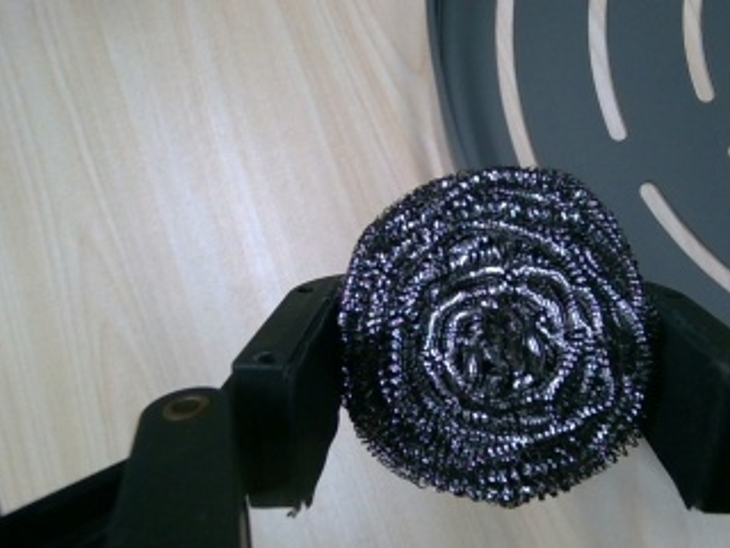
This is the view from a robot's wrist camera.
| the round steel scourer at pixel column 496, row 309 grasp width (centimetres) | 4.5 |
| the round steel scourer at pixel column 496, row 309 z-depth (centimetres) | 6.9 |
